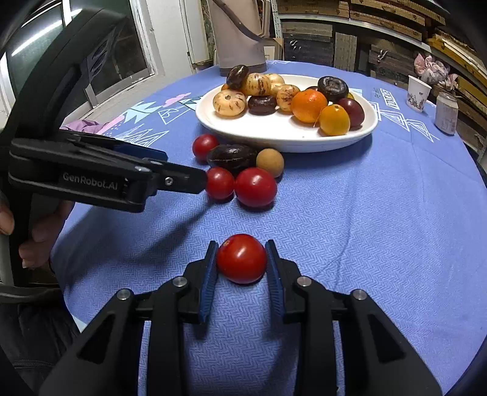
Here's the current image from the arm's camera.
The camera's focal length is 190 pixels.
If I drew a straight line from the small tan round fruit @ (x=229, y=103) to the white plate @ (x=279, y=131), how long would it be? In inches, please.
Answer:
3.2 inches.
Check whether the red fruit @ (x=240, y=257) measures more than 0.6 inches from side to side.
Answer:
Yes.
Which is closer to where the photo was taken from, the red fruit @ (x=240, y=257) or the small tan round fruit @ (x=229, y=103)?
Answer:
The red fruit.
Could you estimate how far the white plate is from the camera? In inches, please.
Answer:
8.4 inches.
